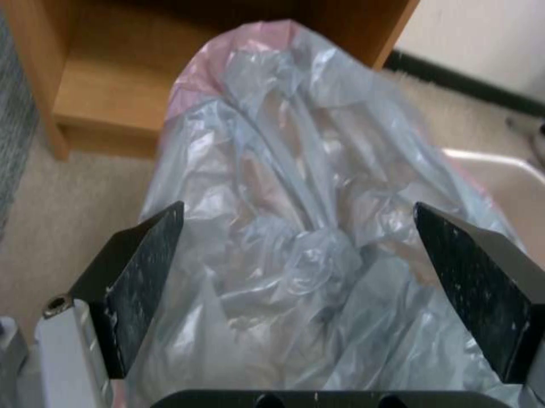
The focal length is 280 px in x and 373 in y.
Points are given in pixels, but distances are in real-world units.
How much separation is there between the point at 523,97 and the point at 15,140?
1.414 metres

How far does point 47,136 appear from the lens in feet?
1.139

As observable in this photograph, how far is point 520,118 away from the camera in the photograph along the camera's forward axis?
1021 mm

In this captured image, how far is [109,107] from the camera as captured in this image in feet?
1.162

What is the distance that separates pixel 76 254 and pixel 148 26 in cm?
27.8

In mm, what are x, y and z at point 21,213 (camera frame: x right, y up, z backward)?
(-307, -9, -336)

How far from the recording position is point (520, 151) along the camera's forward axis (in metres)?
0.910

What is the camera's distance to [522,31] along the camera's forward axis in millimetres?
785

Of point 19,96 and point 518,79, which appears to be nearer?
point 19,96

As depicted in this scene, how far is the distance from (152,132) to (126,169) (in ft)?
0.231

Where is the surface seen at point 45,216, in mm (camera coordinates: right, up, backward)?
(-283, -12, -343)

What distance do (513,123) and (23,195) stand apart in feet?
4.429

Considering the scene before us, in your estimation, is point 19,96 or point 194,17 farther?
point 194,17

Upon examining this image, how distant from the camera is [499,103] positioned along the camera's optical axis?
3.242 feet

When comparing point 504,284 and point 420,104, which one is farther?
point 420,104

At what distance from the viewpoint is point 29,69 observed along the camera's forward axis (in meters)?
0.286
